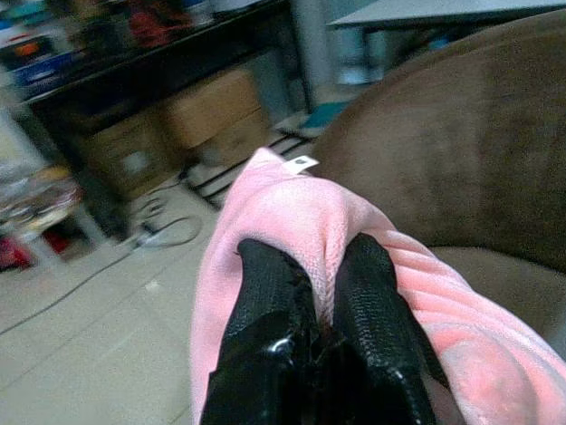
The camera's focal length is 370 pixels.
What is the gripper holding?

A pink cloth

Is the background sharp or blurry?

Blurry

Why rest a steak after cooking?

To keep it juicy

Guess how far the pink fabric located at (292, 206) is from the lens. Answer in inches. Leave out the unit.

3.2

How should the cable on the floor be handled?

Avoid snagging or pulling it

